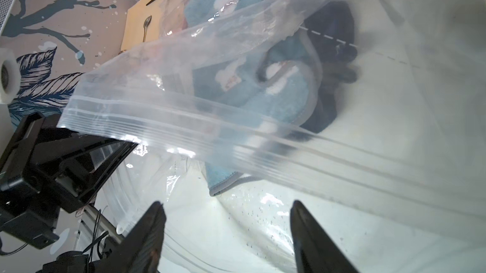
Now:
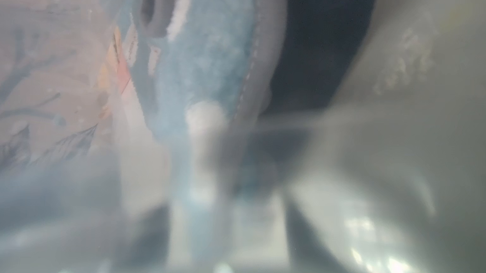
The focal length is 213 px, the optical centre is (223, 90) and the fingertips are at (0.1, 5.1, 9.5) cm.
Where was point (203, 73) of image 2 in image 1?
[280, 113]
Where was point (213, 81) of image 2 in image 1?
[281, 117]
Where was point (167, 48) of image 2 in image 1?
[265, 94]
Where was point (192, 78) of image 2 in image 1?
[274, 112]
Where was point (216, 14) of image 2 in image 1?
[293, 100]
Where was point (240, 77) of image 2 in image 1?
[290, 120]
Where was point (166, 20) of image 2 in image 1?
[268, 85]
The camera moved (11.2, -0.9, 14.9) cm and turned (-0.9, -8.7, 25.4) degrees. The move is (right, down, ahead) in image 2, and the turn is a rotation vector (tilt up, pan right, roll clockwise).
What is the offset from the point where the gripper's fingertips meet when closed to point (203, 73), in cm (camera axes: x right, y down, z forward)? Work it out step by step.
In image 1: (280, 113)
Lens distortion: small
Without the rotation = (280, 113) rotated by (0.9, 8.7, -25.4) degrees = (319, 75)
Disparity in x = 319 − 203 = 116 px
Pixels from centre = 319 − 223 = 96 px
Depth = (focal length × move right − pixels from centre × move ahead) ÷ disparity = (213 × 11.2 − 96 × 14.9) ÷ 116 = (2385.6 − 1430.4) ÷ 116 = 955.2 ÷ 116 = 8.2 cm
Right of the camera = (x − centre x) × depth ÷ focal length = (203 − 223) × 8.2 ÷ 213 = -0.8 cm
Down from the camera = (y − centre y) × depth ÷ focal length = (73 − 90) × 8.2 ÷ 213 = -0.7 cm
Offset = (right, down, depth) − fingertips = (-0.8, -0.7, 8.2) − (0.1, 5.1, 9.5) = (-0.9, -5.8, -1.3) cm
Would the fingertips close on that exact spot? no
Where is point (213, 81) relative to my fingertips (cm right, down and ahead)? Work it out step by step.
In image 1: (281, 117)
Lens distortion: small
Without the rotation = (281, 117) rotated by (0.9, 8.7, -25.4) degrees = (322, 79)
Disparity in x = 322 − 213 = 109 px
Pixels from centre = 322 − 223 = 99 px
Depth = (focal length × move right − pixels from centre × move ahead) ÷ disparity = (213 × 11.2 − 99 × 14.9) ÷ 109 = (2385.6 − 1475.1) ÷ 109 = 910.5 ÷ 109 = 8.4 cm
Right of the camera = (x − centre x) × depth ÷ focal length = (213 − 223) × 8.4 ÷ 213 = -0.4 cm
Down from the camera = (y − centre y) × depth ÷ focal length = (81 − 90) × 8.4 ÷ 213 = -0.4 cm
Offset = (right, down, depth) − fingertips = (-0.4, -0.4, 8.4) − (0.1, 5.1, 9.5) = (-0.5, -5.5, -1.1) cm
Would the fingertips close on that exact spot? no
